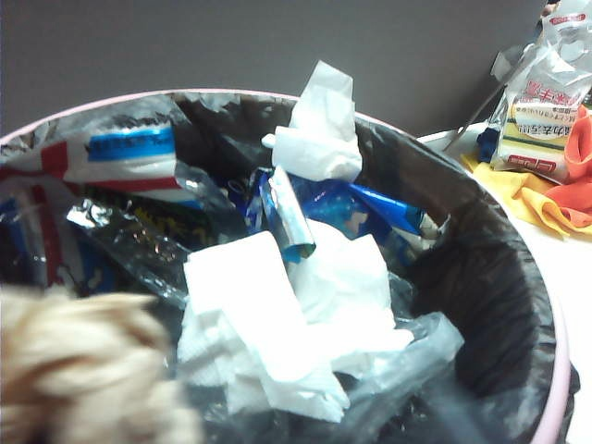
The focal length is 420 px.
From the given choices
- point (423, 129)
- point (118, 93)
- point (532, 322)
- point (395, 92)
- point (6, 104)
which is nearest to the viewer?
point (532, 322)

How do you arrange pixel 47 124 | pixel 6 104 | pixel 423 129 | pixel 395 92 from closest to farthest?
1. pixel 47 124
2. pixel 6 104
3. pixel 395 92
4. pixel 423 129

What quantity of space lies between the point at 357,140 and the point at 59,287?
0.173 metres

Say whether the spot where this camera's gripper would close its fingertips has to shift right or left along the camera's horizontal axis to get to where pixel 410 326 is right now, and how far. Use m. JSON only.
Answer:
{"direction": "right", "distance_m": 0.054}

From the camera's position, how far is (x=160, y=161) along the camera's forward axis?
155mm

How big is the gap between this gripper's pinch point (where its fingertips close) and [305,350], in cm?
4.4

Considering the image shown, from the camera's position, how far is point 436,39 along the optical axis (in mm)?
619

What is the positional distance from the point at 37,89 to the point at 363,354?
374 mm

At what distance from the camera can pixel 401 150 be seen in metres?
0.244

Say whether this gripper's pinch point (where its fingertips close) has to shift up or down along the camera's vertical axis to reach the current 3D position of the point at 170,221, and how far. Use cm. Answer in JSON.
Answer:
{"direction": "up", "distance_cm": 3.9}

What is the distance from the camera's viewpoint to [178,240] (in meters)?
0.176

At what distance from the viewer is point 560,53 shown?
68.9cm

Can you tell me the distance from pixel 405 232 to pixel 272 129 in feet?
0.342

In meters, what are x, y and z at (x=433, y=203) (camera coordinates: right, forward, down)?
(0.069, 0.225, -0.010)

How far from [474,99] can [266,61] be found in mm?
463

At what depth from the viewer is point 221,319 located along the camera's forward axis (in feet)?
0.467

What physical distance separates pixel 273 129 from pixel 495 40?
610 mm

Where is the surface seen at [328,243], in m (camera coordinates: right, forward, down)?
(0.011, 0.190, 0.009)

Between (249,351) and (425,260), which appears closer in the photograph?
(249,351)

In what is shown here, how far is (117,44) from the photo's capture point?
38.7cm

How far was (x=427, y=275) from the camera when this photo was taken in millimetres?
214

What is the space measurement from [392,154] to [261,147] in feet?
0.259

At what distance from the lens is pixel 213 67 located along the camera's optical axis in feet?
1.482

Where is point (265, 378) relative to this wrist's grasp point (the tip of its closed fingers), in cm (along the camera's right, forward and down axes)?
(-0.3, 3.9, 1.2)

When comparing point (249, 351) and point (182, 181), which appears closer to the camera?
point (249, 351)

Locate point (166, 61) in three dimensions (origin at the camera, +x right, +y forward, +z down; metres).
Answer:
(-0.137, 0.421, -0.161)

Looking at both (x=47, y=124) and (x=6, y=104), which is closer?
(x=47, y=124)
